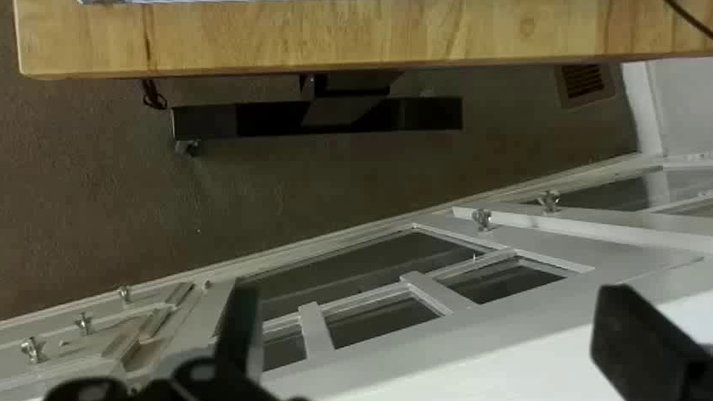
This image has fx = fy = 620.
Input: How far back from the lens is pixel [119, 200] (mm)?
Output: 1486 mm.
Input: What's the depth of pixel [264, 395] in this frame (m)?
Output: 0.103 m.
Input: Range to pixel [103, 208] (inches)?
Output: 58.3 in.
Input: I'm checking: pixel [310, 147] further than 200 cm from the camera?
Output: No.
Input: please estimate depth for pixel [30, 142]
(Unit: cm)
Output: 146.1 cm.
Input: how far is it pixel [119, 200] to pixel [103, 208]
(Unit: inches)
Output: 1.7 in.
